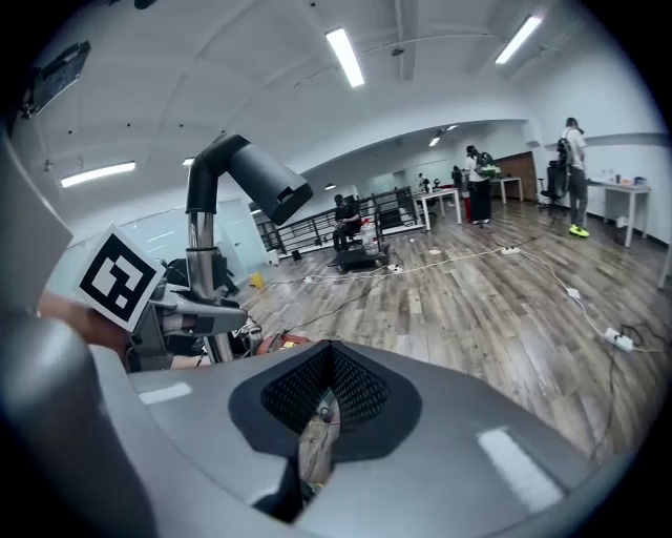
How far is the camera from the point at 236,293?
317.9 cm

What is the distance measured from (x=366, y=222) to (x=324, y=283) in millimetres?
1044

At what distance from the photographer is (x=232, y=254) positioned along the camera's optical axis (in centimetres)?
389.7

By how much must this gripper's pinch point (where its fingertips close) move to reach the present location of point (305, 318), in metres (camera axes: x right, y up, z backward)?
(-0.296, -0.515, -1.493)

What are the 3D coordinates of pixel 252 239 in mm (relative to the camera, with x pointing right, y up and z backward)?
(-2539, 793, -4618)

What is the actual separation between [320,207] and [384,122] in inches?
167.89

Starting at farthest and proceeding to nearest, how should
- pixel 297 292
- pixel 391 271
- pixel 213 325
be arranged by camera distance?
pixel 297 292 → pixel 391 271 → pixel 213 325

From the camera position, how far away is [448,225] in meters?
2.958

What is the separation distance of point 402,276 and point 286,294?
1.650m

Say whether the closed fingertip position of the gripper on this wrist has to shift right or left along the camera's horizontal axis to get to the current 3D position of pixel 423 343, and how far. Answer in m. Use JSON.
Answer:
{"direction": "right", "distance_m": 0.589}

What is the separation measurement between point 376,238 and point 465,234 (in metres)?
1.664

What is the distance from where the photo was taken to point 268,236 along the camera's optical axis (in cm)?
545.4

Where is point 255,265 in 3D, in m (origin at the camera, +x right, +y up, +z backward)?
(-2.407, -0.025, -4.605)

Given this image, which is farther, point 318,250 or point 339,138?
point 318,250

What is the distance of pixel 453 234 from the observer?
2403 mm

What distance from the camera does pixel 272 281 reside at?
10.457 feet

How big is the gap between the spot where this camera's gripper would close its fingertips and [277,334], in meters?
0.756

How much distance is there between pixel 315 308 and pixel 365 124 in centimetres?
378.1

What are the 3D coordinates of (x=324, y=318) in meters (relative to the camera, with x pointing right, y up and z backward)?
(-0.089, -0.530, -1.502)

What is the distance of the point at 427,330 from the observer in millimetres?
969

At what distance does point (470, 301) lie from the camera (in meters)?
1.028

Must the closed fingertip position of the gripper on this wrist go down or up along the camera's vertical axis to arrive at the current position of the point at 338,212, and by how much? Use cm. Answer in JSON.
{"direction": "up", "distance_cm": 111.3}

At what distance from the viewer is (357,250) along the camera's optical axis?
8.603 feet

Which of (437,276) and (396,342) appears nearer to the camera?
(396,342)

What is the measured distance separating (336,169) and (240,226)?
4.245 m

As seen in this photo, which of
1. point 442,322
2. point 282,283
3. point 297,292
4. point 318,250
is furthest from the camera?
point 318,250
